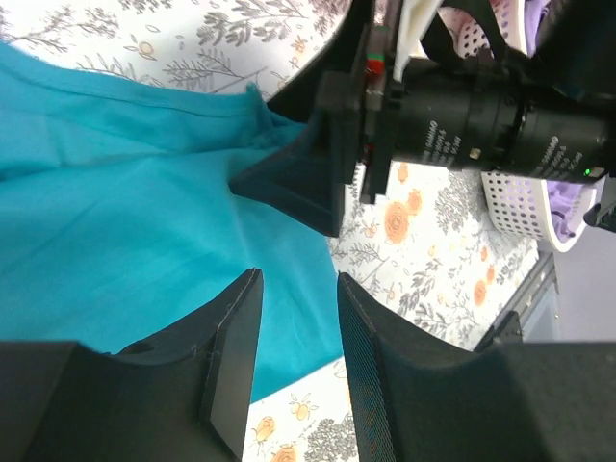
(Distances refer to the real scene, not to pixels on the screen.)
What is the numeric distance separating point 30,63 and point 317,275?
8.54 inches

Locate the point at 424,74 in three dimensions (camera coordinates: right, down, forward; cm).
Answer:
(6.0, -7.7, 18.1)

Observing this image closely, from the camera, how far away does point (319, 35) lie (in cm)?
32.9

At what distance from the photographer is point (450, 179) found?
0.48 metres

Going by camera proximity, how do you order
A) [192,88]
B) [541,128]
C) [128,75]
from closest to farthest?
[541,128], [128,75], [192,88]

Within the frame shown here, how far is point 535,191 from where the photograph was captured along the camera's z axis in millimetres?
457

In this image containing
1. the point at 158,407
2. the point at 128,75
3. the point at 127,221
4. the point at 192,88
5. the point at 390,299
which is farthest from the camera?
the point at 390,299

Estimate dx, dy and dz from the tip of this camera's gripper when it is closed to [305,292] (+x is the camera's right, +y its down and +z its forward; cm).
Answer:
(0.5, 2.5, 13.1)

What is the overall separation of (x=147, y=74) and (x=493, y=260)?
52.1 cm

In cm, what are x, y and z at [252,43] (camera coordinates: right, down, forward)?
(-3.6, -14.5, 28.6)

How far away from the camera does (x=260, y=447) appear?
0.29 meters

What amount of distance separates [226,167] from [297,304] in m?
0.11

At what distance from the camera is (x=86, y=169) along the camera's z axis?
7.92 inches

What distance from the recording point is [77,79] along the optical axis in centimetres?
20.8

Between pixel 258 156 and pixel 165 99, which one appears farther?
pixel 258 156

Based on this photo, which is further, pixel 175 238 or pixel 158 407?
pixel 175 238

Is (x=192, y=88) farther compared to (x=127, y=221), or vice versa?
(x=192, y=88)

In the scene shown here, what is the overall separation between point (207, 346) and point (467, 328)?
0.51 meters

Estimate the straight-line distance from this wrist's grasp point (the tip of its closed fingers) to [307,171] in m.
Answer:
0.08

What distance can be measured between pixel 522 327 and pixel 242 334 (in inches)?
26.29

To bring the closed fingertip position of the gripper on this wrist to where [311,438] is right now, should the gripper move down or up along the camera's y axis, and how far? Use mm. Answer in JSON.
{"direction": "down", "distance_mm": 161}

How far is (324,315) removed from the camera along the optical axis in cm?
28.9

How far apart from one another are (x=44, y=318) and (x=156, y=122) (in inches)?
4.97

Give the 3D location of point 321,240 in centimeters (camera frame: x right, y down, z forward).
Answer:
(1.7, 0.4, 29.7)

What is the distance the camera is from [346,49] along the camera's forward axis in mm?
230

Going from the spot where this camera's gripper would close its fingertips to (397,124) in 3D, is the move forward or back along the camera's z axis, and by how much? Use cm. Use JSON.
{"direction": "forward", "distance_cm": 2.5}

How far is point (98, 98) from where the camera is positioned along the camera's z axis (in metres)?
0.21
